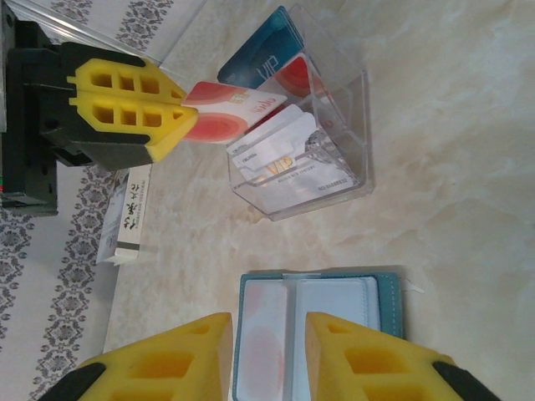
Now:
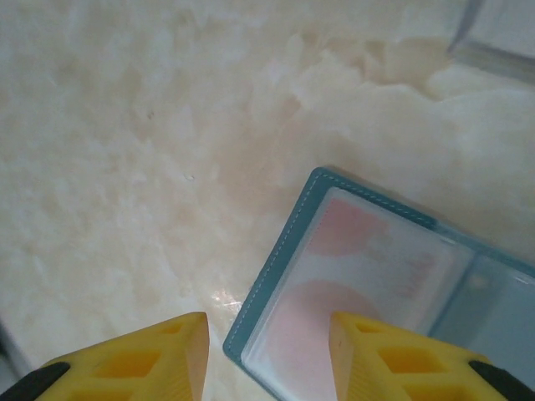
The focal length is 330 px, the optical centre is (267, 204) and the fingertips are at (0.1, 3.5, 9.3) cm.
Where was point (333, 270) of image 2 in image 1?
[255, 320]
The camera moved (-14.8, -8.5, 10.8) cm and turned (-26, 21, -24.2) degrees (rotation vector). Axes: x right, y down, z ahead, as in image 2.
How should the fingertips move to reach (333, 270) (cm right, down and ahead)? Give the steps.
Match in image 1: (255, 320)
Lens distortion: small
Corrected for the turn = (255, 320) rotated by (26, -21, 24.2) degrees = (113, 129)
Shift in x = 113 - 333 = -220 px
Pixels from centre = 113 - 267 = -154 px
Depth = (focal length · move right - pixels from centre · move ahead) / shift = (330 · (-14.8) - (-154) · 10.8) / (-220) = (-4884 - (-1663.2)) / (-220) = -3220.8 / (-220) = 14.6 cm
Right of the camera = (x - centre x) · depth / focal length = (333 - 267) · 14.6 / 330 = 2.9 cm
Down from the camera = (y - centre y) · depth / focal length = (270 - 204) · 14.6 / 330 = 2.9 cm
Offset = (right, down, depth) - fingertips = (2.9, 2.9, 14.6) - (0.1, 3.5, 9.3) = (2.8, -0.6, 5.3) cm
Is that point where the fingertips would close? no
